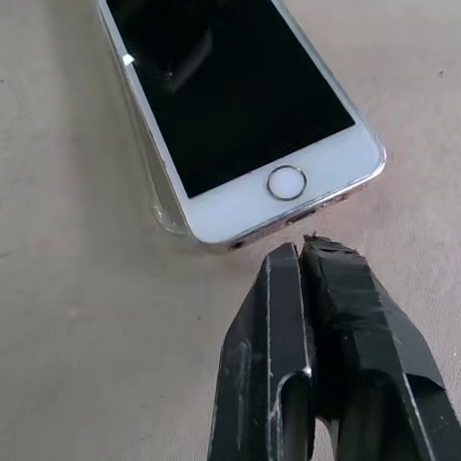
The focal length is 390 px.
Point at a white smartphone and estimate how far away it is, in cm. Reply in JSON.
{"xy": [260, 139], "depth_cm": 11.2}
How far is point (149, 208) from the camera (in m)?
0.115
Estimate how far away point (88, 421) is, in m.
0.094
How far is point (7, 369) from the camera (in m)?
0.098
